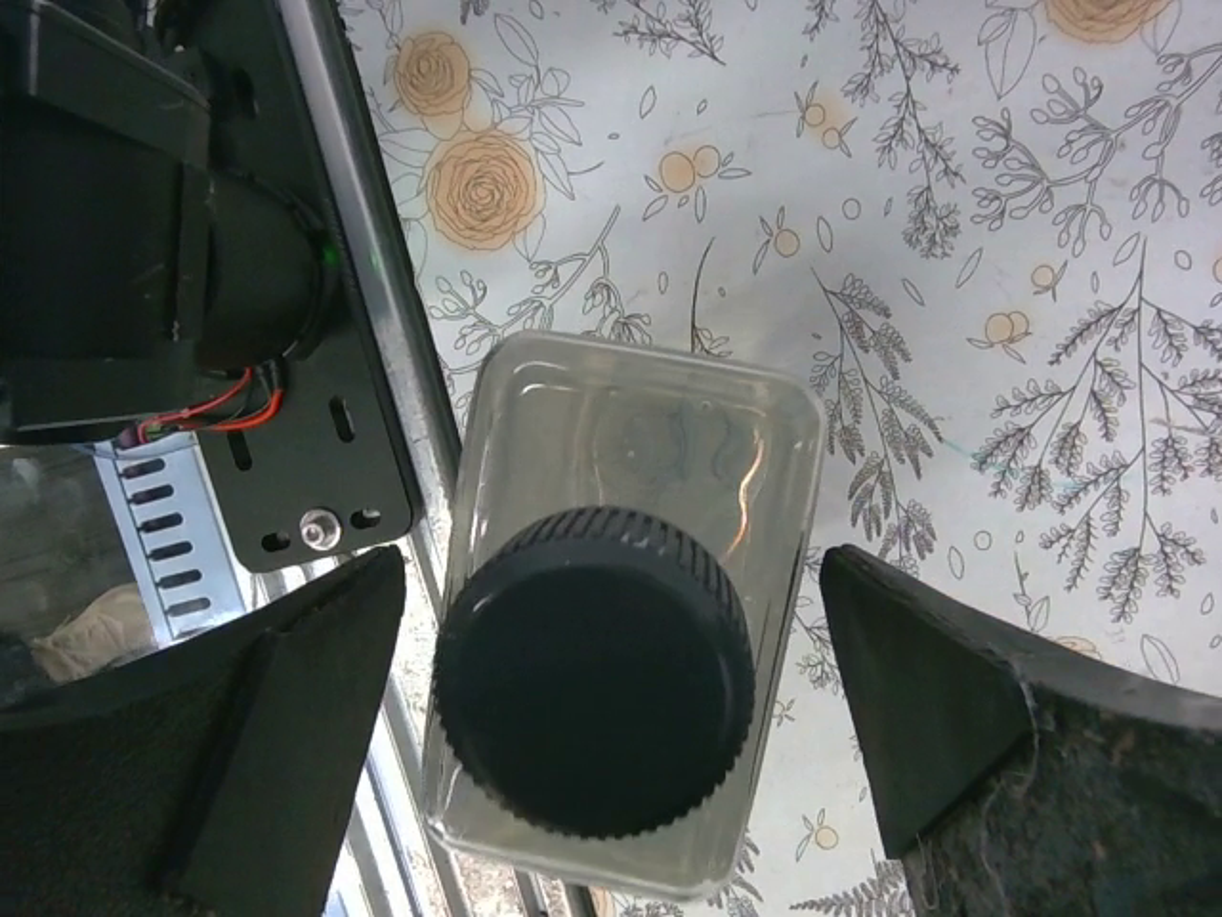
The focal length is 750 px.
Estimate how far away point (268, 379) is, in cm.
25.4
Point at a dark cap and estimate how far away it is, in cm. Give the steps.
Pixel: (596, 669)
Edge pixels: (593, 509), (593, 837)
Size in the image = 837 − 509 = 328 px
Actual size ≈ 3.5 cm
Depth = focal length × actual size ÷ size in the image = 750 × 3.5 ÷ 328 = 8.0 cm
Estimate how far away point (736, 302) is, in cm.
24.6
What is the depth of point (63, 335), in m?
0.127
